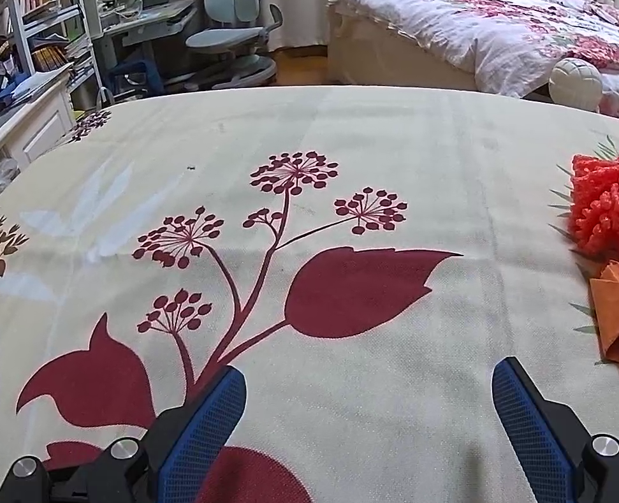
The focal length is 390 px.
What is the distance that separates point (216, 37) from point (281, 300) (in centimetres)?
222.0

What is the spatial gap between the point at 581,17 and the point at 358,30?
915mm

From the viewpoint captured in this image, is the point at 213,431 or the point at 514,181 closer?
the point at 213,431

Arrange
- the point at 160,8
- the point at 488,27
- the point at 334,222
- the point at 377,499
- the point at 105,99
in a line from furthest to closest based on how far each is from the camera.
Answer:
the point at 160,8 > the point at 105,99 > the point at 488,27 > the point at 334,222 > the point at 377,499

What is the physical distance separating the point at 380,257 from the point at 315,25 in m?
2.77

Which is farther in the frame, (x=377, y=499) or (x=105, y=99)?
(x=105, y=99)

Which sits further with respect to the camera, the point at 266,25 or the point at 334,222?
the point at 266,25

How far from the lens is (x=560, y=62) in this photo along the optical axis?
473mm

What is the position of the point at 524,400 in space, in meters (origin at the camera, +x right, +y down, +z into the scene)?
(0.054, 0.038, 0.084)

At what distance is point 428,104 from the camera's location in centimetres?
32.0

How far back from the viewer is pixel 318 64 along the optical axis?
242.0cm

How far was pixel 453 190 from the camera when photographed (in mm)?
223

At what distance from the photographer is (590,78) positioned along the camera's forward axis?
1.428ft

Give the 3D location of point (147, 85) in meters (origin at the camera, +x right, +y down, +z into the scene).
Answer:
(-0.796, -0.790, 1.643)

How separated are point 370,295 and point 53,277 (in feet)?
0.61

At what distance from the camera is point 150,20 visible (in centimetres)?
155.8

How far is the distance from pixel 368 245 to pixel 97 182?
22.4cm

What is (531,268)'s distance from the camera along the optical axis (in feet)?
0.56

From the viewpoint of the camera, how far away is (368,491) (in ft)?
0.36

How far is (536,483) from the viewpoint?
70mm

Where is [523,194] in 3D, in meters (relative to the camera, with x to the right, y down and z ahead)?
(0.131, -0.037, 0.215)

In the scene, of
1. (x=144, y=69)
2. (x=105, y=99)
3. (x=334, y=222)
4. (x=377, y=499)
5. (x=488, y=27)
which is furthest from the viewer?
(x=144, y=69)

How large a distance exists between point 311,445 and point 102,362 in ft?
0.34
